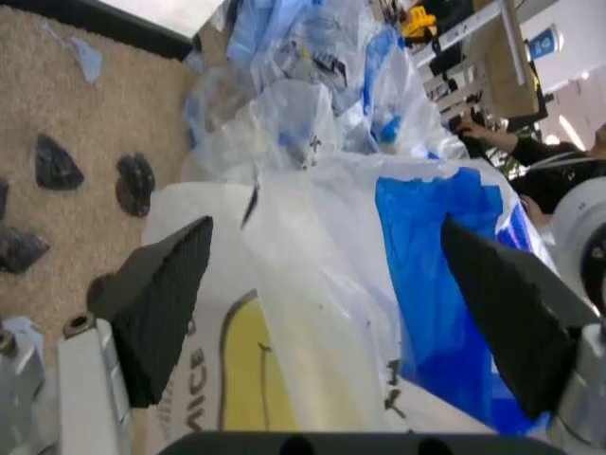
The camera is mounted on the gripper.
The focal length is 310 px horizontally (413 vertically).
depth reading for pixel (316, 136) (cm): 50.7
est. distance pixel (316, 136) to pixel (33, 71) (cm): 39.3
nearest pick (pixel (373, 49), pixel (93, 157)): pixel (93, 157)
